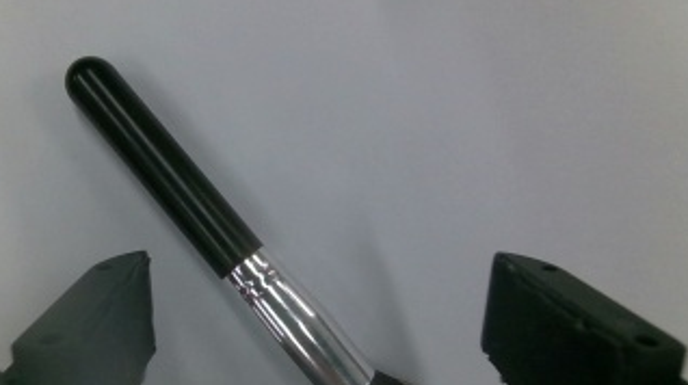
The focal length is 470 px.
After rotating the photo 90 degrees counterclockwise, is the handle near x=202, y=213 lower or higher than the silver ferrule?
lower
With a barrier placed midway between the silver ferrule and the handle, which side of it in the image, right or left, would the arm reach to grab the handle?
left
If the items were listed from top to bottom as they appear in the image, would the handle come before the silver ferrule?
yes
